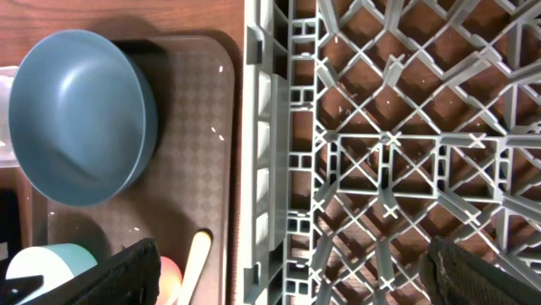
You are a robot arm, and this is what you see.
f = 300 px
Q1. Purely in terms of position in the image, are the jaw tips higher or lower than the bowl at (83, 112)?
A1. Lower

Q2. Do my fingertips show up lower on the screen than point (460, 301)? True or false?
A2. False

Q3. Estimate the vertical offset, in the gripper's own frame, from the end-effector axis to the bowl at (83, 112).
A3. Down 0.037 metres

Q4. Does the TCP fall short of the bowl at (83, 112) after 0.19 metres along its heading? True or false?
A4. True

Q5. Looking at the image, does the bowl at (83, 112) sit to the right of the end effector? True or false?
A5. False

